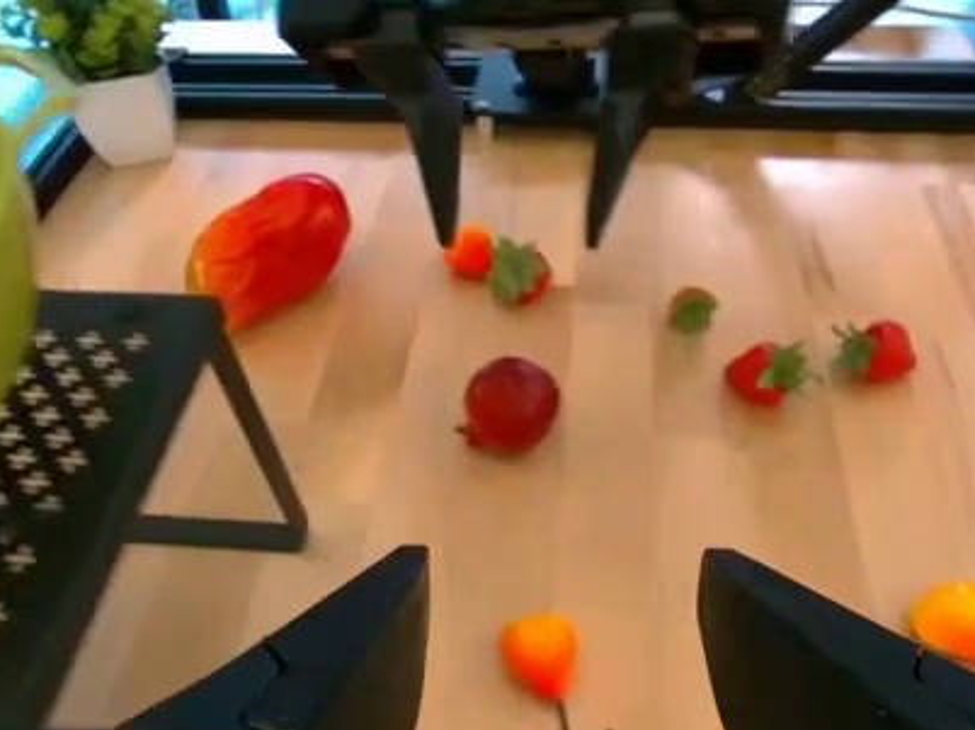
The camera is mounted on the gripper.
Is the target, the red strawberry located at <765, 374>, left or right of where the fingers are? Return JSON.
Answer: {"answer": "right"}
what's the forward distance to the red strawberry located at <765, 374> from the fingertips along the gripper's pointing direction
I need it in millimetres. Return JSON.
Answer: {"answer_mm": 299}
